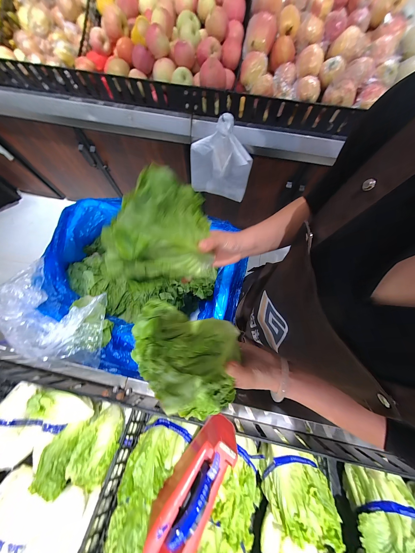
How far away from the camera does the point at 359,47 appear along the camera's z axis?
64.1 centimetres

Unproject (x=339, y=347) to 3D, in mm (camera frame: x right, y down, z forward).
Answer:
(146, 78, 210)

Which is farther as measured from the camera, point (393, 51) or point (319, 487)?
point (393, 51)

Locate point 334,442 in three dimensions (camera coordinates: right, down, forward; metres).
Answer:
(0.319, 0.416, 0.476)

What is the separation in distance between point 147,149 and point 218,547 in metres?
1.341

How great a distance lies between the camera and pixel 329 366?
0.239 metres

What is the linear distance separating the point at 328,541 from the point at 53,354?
27.80 inches

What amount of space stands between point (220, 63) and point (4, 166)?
63.99 inches

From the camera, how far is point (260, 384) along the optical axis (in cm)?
31.0

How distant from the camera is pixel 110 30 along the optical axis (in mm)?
753

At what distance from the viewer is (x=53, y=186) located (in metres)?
1.499

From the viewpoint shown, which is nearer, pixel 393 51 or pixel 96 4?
pixel 393 51

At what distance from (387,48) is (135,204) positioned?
1.042 m

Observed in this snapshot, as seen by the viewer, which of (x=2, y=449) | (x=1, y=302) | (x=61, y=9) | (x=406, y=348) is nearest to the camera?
(x=406, y=348)

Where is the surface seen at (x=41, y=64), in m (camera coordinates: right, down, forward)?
(-0.669, -0.856, 0.765)

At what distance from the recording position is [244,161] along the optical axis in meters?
0.857

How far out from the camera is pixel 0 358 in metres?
0.542

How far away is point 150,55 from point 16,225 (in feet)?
5.717

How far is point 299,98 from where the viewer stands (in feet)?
2.251

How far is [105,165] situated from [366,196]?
1.400 m

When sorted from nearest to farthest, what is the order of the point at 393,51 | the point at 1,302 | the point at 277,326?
the point at 277,326 → the point at 1,302 → the point at 393,51

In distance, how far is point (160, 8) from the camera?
2.386ft

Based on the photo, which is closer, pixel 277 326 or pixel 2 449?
pixel 277 326
